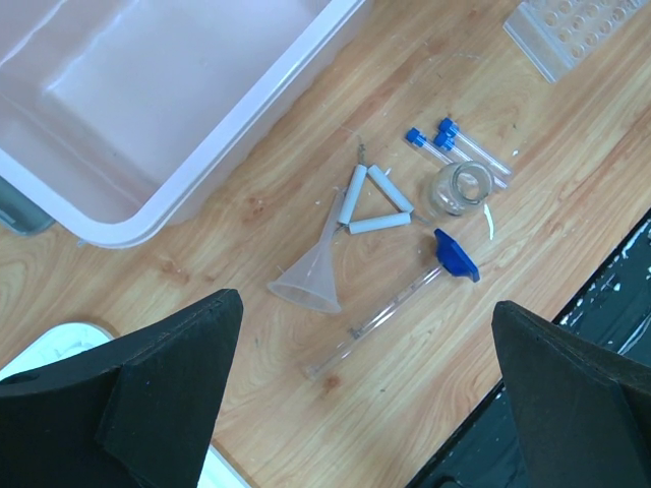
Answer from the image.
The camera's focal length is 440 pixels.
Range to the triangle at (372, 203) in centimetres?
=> about 40.0 cm
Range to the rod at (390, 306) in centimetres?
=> about 39.7 cm
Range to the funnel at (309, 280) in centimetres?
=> about 36.3 cm
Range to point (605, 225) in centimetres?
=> about 40.5 cm
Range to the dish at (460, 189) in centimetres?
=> about 32.9 cm
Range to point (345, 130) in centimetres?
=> about 40.3 cm
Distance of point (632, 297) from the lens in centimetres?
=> about 40.2 cm
